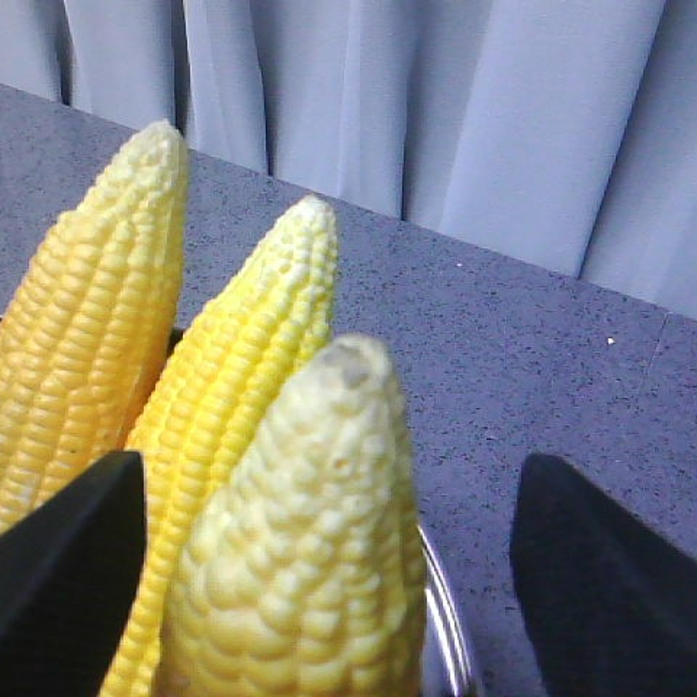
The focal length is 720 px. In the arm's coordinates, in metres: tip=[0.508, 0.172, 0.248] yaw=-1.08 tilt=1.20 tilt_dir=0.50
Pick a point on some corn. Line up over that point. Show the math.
Corn: pixel (73, 362)
Spot straight below the gripper: (338, 507)
Gap right in the image ≈ -0.065 m
Gap up in the image ≈ 0.057 m
Image right, in the arm's axes = (cos(yaw), sin(yaw)) = (cos(-1.08), sin(-1.08)) = (0.471, -0.882)
Image up, in the arm's axes = (-sin(yaw), cos(yaw)) = (0.882, 0.471)
Move = gap right · image right + gap up · image up = -0.065 · (0.471, -0.882) + 0.057 · (0.882, 0.471) = (0.020, 0.084) m
Target = tip + move = (0.508, 0.172) + (0.020, 0.084) = (0.528, 0.256) m
Length of the move = √(0.020² + 0.084²) = 0.086 m
Lined up to begin with (within 0.02 m)? 0.086 ≥ 0.02, so no
